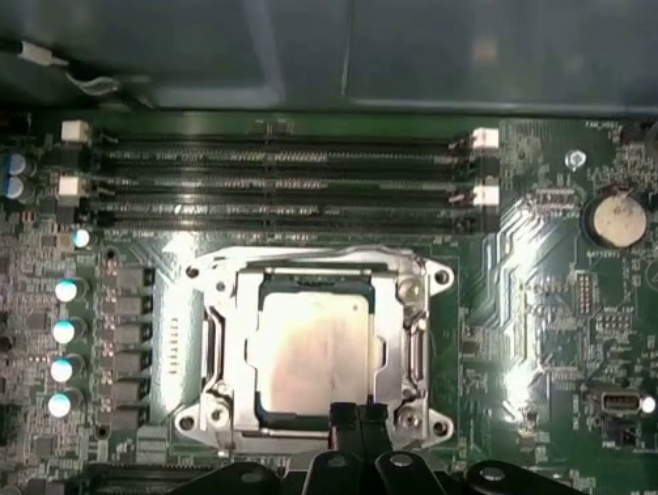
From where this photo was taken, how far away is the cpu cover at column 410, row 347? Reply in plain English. 7.5 in or so.
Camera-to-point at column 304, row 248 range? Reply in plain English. 7.7 in, roughly.
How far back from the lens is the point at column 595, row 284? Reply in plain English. The point at column 595, row 284 sits about 7.8 in away.
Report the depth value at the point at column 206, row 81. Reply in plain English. 7.3 in or so.
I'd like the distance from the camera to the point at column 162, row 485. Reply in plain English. About 7.5 in from the camera.
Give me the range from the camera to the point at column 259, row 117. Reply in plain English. Looks like 7.8 in.
